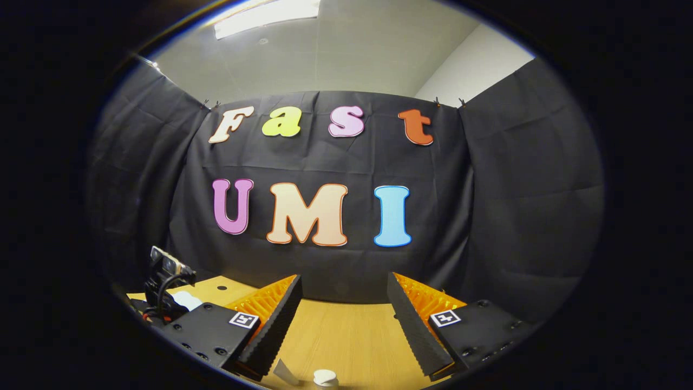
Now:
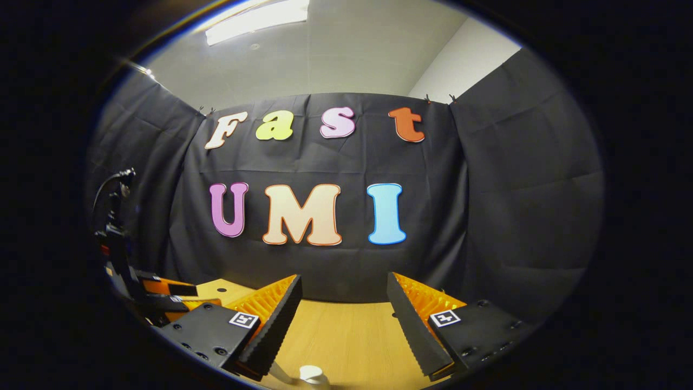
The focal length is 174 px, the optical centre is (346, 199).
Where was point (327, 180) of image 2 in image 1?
[335, 179]
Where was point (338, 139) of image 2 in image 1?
[347, 138]
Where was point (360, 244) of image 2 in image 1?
[365, 245]
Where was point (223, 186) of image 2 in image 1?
[227, 182]
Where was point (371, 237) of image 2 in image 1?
[377, 239]
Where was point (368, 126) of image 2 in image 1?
[377, 126]
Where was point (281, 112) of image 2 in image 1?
[288, 109]
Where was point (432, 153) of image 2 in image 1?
[440, 157]
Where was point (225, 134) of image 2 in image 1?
[230, 129]
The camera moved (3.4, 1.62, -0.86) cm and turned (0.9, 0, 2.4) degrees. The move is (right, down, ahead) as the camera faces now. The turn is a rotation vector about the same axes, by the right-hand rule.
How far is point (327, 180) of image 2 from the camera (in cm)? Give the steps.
Match in image 1: (335, 179)
Lens distortion: small
Corrected for the turn = (335, 179) rotated by (-0.9, 0, -2.4) degrees = (334, 182)
Parallax in x = 334 - 327 = 7 px, too small to triangulate
Estimated depth ≈ 86.2 cm
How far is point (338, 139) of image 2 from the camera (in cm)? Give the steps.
Match in image 1: (347, 138)
Lens distortion: too large to triangulate
Estimated depth ≈ 92.7 cm
